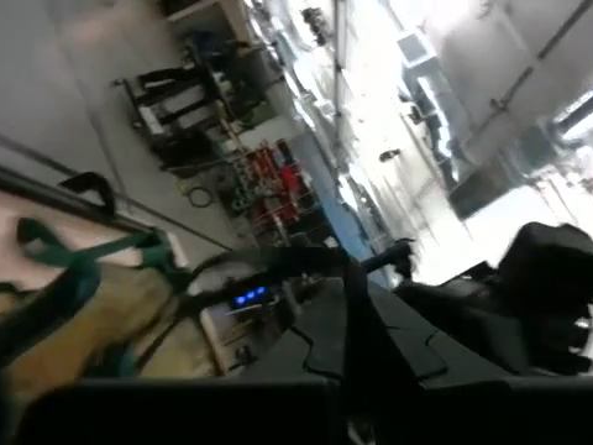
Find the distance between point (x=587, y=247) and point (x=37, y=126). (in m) They're about 2.75 m apart.
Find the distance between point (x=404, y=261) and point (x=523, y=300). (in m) They're about 0.98 m apart.
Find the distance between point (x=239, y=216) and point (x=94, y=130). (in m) They're about 2.36 m apart.
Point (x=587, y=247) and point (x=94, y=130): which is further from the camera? The farther one is point (x=94, y=130).
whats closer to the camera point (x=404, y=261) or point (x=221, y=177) Point (x=404, y=261), by the look of it.
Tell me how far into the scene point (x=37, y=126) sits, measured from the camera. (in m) Maybe 2.35 m.
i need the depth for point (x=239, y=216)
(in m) Estimated at 5.20 m.
